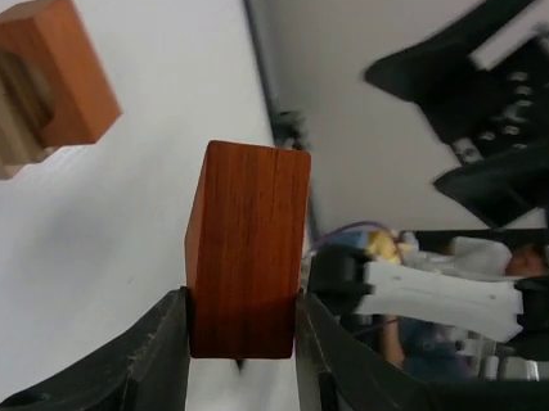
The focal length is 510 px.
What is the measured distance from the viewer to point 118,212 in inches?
16.68

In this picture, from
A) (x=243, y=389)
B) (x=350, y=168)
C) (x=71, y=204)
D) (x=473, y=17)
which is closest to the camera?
(x=473, y=17)

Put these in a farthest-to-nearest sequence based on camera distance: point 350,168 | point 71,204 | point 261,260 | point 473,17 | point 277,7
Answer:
point 350,168
point 277,7
point 71,204
point 473,17
point 261,260

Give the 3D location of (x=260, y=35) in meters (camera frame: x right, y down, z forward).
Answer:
(-0.027, -0.315, 0.954)

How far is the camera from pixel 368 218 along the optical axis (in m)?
1.134

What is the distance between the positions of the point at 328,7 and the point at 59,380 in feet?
2.986

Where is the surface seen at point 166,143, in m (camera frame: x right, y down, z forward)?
(-0.108, -0.062, 0.507)

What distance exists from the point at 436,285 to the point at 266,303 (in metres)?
0.502

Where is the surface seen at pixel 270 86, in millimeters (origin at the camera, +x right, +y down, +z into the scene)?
(-8, -232, 1003)

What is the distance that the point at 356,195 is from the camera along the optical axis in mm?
1108

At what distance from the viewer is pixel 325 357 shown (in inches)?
3.56

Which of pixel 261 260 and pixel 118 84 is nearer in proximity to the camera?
pixel 261 260

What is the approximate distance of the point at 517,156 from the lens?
0.285 meters

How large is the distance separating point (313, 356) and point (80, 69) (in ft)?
0.615

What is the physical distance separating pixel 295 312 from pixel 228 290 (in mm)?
20

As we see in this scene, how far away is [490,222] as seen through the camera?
1.039 feet

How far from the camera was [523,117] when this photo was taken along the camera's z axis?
33.0 centimetres

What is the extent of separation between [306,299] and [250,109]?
64.2 centimetres

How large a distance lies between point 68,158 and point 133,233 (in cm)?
10.0

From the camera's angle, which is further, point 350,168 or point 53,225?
point 350,168

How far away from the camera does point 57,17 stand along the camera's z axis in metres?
0.217

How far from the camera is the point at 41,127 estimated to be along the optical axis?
0.795 feet

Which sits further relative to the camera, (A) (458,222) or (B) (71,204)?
(A) (458,222)
